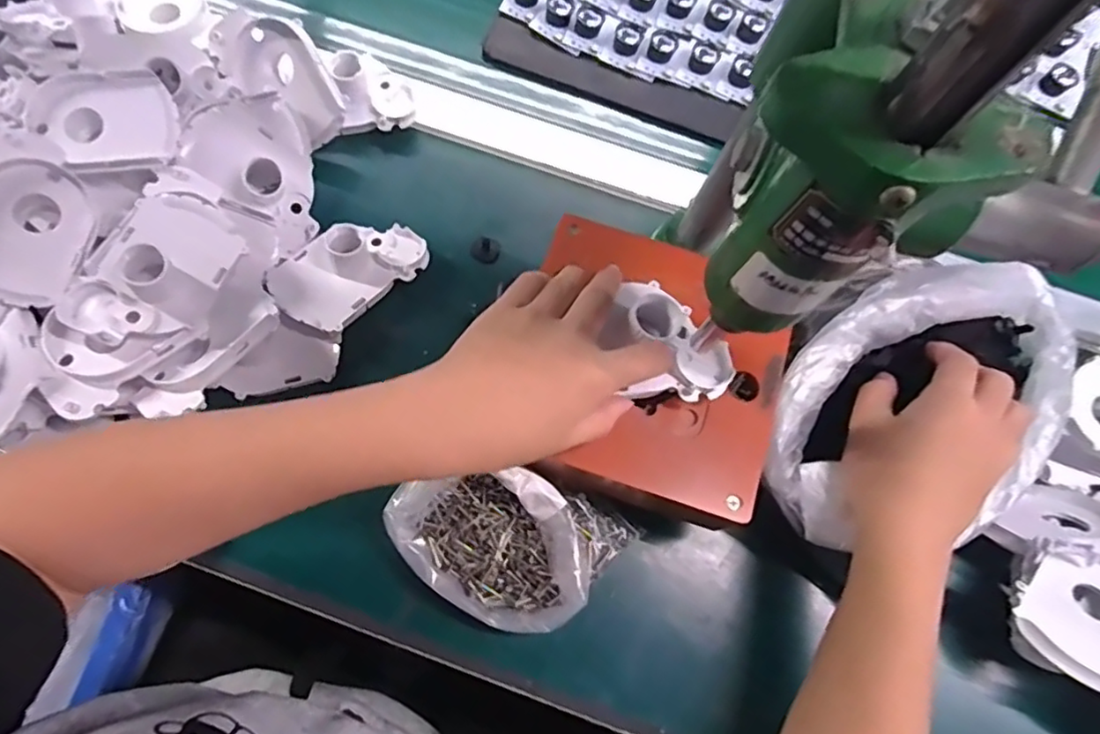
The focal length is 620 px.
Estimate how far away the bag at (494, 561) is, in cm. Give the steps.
Endpoints: (395, 490), (588, 600)
Real size: about 13.1 cm
Size in the image = sqrt((588 - 395)^2 + (600 - 490)^2) = 222 px
Distance from the camera = focal length * real size / size in the image = 620 * 13.1 / 222 = 36.6 cm
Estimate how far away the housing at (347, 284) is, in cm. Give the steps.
Endpoints: (286, 314), (407, 227)
Real size: about 10.2 cm
Size in the image = sqrt((407 - 286)^2 + (314 - 227)^2) = 149 px
Distance from the camera = focal length * real size / size in the image = 620 * 10.2 / 149 = 42.4 cm
